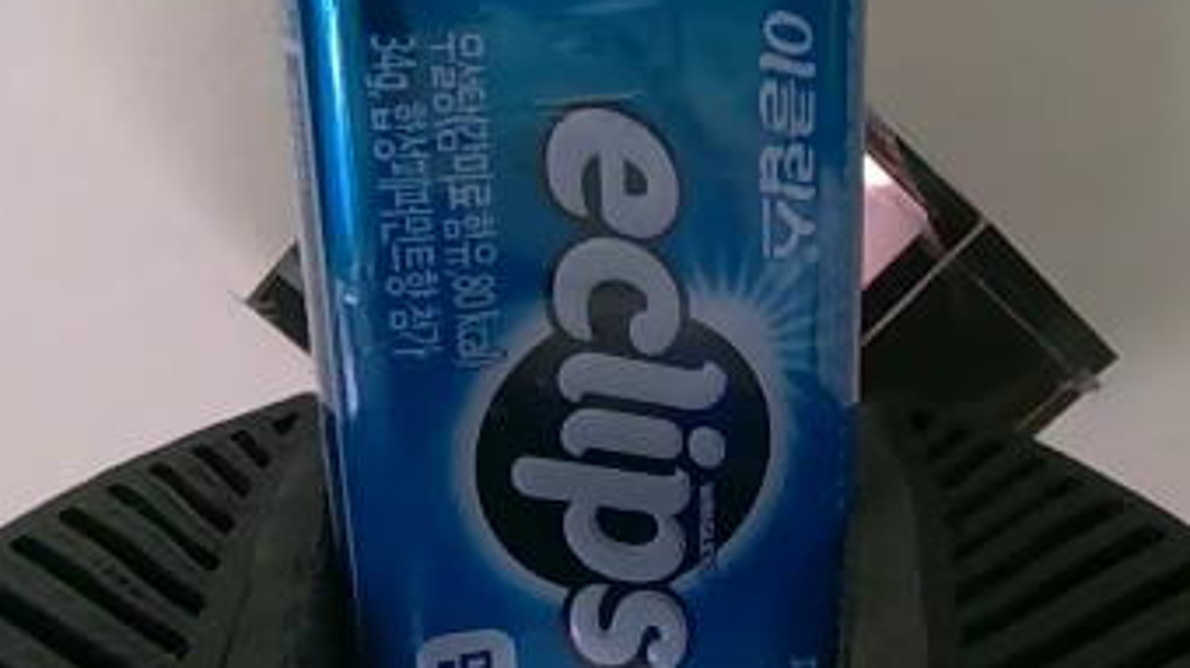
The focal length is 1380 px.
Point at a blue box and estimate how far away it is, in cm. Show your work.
Pixel: (582, 152)
Endpoints: (334, 451), (848, 432)
Span in pixels = √((848 - 334)² + (451 - 432)²) = 514 px
Physical span ≈ 3.6 cm
Distance = focal length × physical span / span in pixels = 1380 × 3.6 / 514 = 9.7 cm
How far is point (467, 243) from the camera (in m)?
0.09
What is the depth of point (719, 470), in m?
0.10
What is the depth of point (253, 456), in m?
0.11
